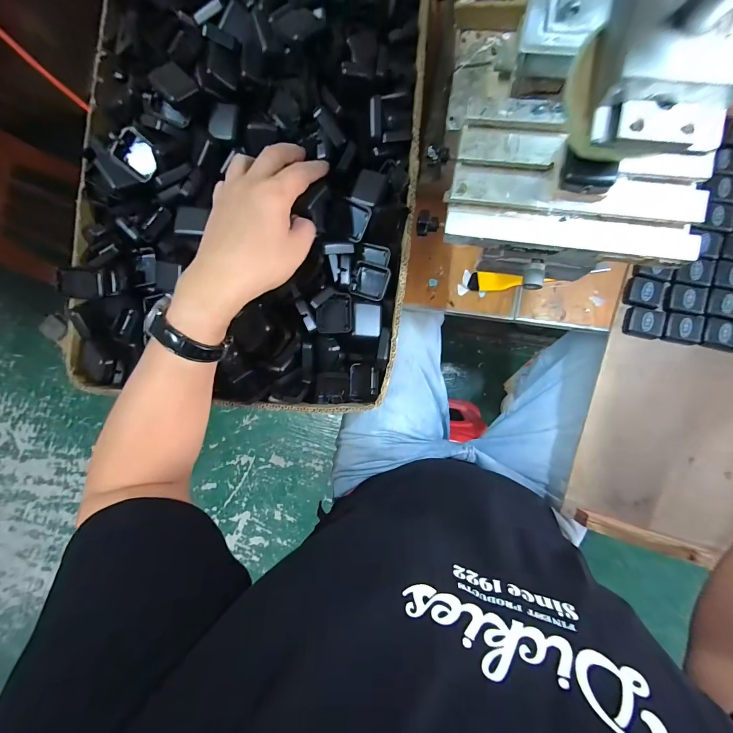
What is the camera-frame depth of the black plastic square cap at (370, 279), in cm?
38.8
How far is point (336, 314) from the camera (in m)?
0.36
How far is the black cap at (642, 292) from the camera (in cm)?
44.5
